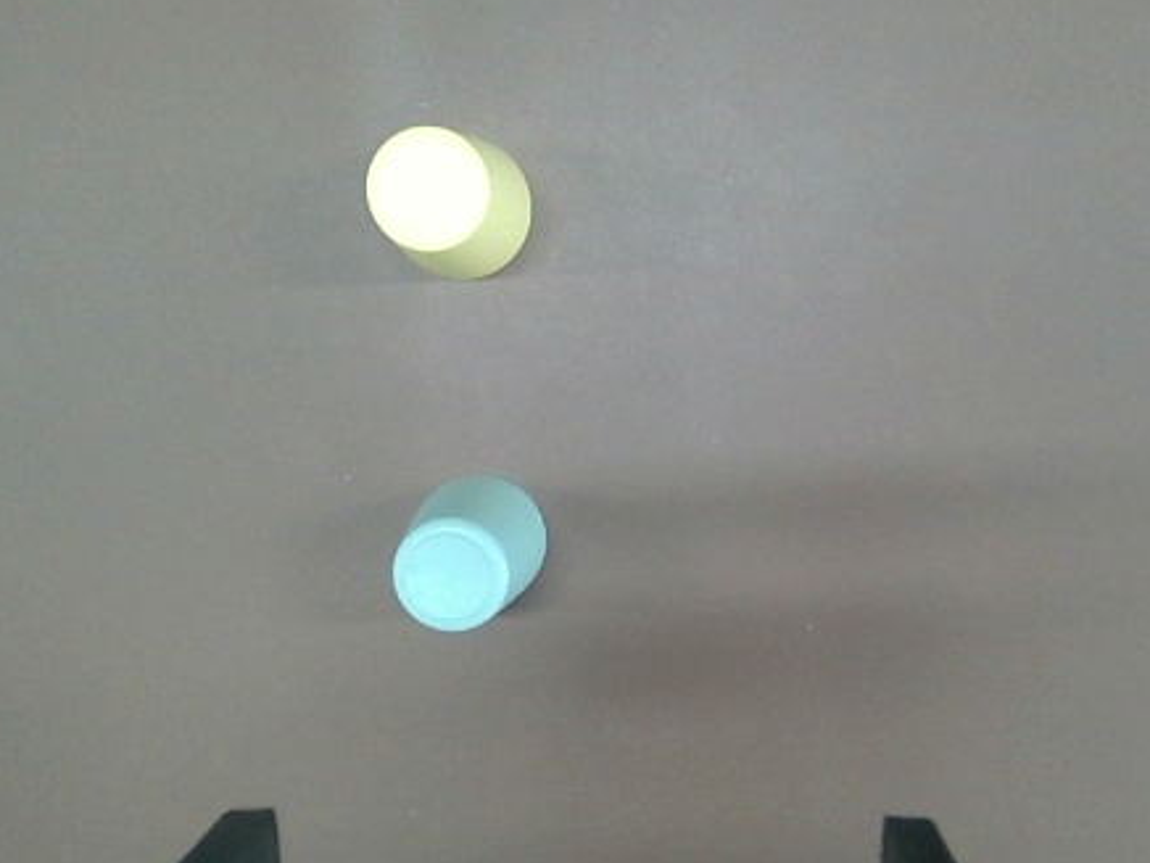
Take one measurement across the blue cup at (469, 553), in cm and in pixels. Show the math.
Real size: about 6.7 cm
Opposite edges: (413, 525), (529, 583)
Size in pixels = sqrt((529 - 413)^2 + (583 - 525)^2) = 130 px
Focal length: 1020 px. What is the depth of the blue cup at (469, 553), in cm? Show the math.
Depth = focal length * real size / size in pixels = 1020 * 6.7 / 130 = 52.6 cm
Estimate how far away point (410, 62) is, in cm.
53.8
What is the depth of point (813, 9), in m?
0.531
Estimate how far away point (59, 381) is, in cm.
56.5
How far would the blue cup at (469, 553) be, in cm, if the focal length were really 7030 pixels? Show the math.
Depth = focal length * real size / size in pixels = 7030 * 6.7 / 130 = 362.3 cm
